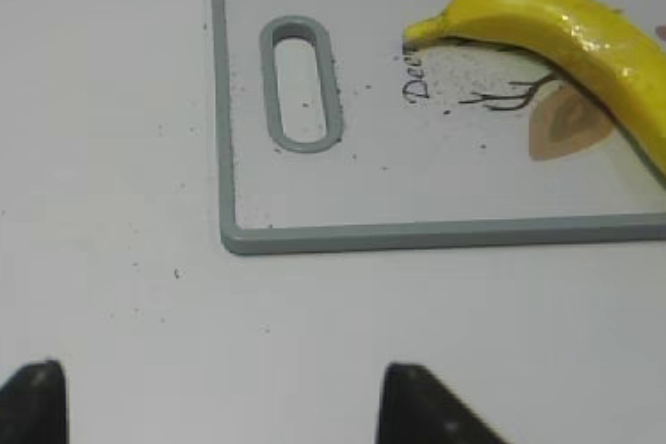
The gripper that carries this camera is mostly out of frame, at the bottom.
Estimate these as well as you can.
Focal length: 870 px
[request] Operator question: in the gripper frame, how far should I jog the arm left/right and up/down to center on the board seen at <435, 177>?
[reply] 10.9 cm to the right, then 7.0 cm down
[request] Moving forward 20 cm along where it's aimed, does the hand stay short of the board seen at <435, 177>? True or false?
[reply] true
